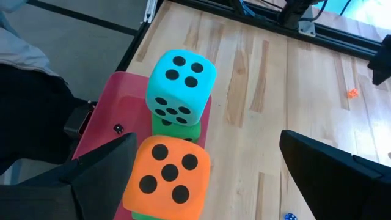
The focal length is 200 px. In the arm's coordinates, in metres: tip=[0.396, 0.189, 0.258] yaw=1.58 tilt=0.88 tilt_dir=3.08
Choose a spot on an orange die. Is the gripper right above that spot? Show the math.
Orange die: pixel (168, 177)
Where the gripper would land: (195, 179)
Error right in the image ≈ -0.027 m
Error up in the image ≈ 0.000 m
Image right, in the arm's axes = (cos(yaw), sin(yaw)) = (cos(1.58), sin(1.58)) = (-0.009, 1.000)
Image up, in the arm's axes = (-sin(yaw), cos(yaw)) = (-1.000, -0.009)
Move = error right × image right + error up × image up = -0.027 × (-0.009, 1.000) + 0.000 × (-1.000, -0.009) = (0.000, -0.027) m
New position = tip + move = (0.396, 0.189) + (0.000, -0.027) = (0.396, 0.162) m
Length of the move = √(0.000² + (-0.027)²) = 0.027 m
Lined up (within 0.02 m)? 0.027 ≥ 0.02, so no
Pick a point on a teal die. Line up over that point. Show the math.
Teal die: pixel (180, 82)
Where the gripper would land: (195, 179)
Error right in the image ≈ -0.019 m
Error up in the image ≈ 0.114 m
Image right, in the arm's axes = (cos(yaw), sin(yaw)) = (cos(1.58), sin(1.58)) = (-0.009, 1.000)
Image up, in the arm's axes = (-sin(yaw), cos(yaw)) = (-1.000, -0.009)
Move = error right × image right + error up × image up = -0.019 × (-0.009, 1.000) + 0.114 × (-1.000, -0.009) = (-0.114, -0.020) m
New position = tip + move = (0.396, 0.189) + (-0.114, -0.020) = (0.282, 0.169) m
Length of the move = √((-0.114)² + (-0.020)²) = 0.116 m
Lined up before the move (within 0.02 m)? 0.116 ≥ 0.02, so no
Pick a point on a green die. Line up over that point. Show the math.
Green die: pixel (177, 130)
Where the gripper would land: (195, 179)
Error right in the image ≈ -0.020 m
Error up in the image ≈ 0.086 m
Image right, in the arm's axes = (cos(yaw), sin(yaw)) = (cos(1.58), sin(1.58)) = (-0.009, 1.000)
Image up, in the arm's axes = (-sin(yaw), cos(yaw)) = (-1.000, -0.009)
Move = error right × image right + error up × image up = -0.020 × (-0.009, 1.000) + 0.086 × (-1.000, -0.009) = (-0.086, -0.021) m
New position = tip + move = (0.396, 0.189) + (-0.086, -0.021) = (0.310, 0.168) m
Length of the move = √((-0.086)² + (-0.021)²) = 0.089 m
Lined up before the move (within 0.02 m)? 0.089 ≥ 0.02, so no
